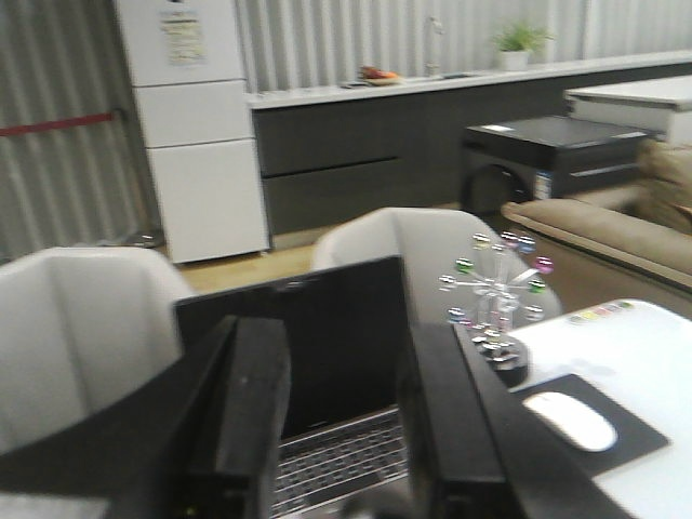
* **excess range of the point at x=546, y=345 relative to the point at x=608, y=411:** 154 mm.
* **excess range of the point at x=22, y=297 relative to the point at x=245, y=501:** 810 mm.
* **excess range of the point at x=75, y=271 relative to the point at x=340, y=279:** 250 mm.
* **sensor-to-point at x=596, y=226 distance:** 1543 mm.
* **Distance (the point at x=75, y=271, the point at x=340, y=279):** 525 mm.
